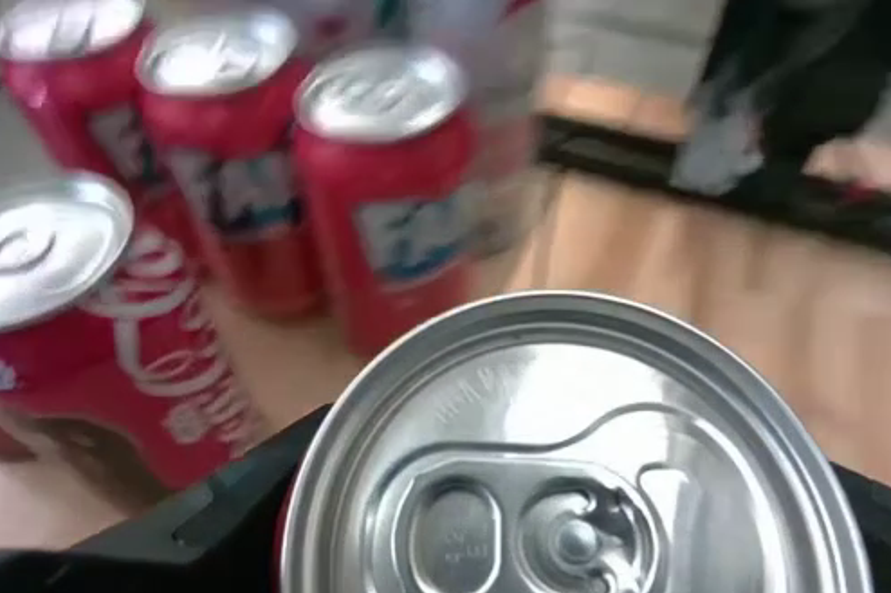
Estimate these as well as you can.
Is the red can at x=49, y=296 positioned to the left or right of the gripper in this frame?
left

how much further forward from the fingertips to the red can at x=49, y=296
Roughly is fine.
~0.03 m

